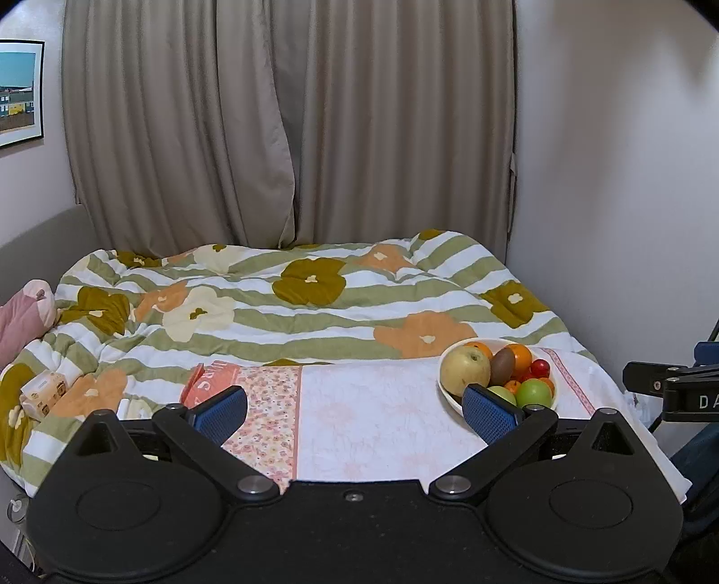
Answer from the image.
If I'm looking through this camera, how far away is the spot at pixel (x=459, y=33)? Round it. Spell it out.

one hundred four centimetres

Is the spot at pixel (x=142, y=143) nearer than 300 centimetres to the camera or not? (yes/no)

yes

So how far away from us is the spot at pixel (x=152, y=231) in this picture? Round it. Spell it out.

one hundred forty centimetres

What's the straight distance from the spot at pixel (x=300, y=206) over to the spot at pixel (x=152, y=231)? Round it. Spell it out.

seventy-seven centimetres

